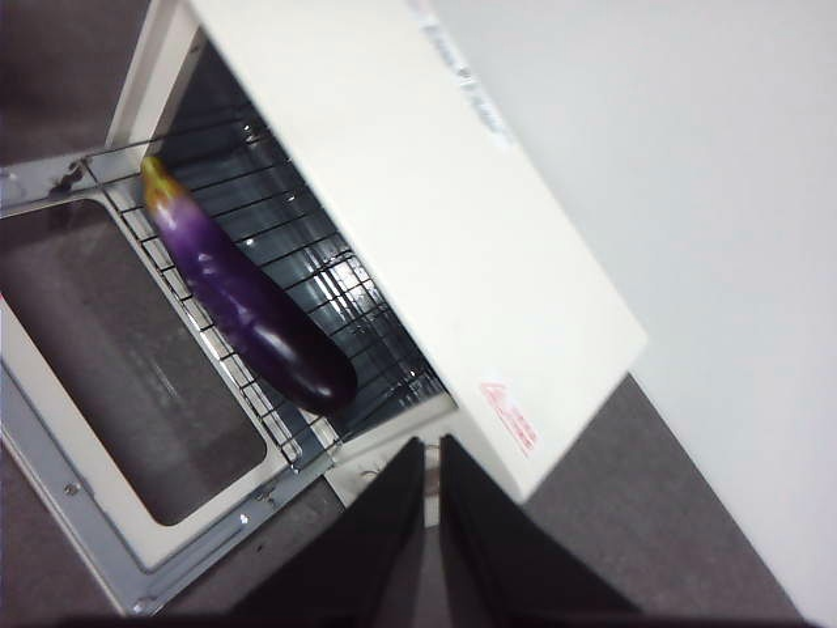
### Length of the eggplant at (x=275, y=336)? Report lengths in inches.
roughly 7.3 in

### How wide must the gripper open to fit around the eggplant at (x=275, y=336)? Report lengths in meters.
roughly 0.043 m

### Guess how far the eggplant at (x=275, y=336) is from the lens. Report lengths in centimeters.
roughly 37.7 cm

